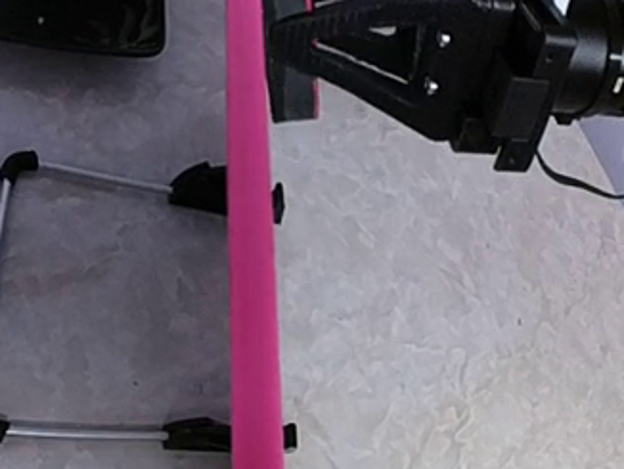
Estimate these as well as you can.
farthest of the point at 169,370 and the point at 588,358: The point at 588,358
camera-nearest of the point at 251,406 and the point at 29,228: The point at 251,406
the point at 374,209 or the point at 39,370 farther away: The point at 374,209
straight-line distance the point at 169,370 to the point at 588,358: 377mm
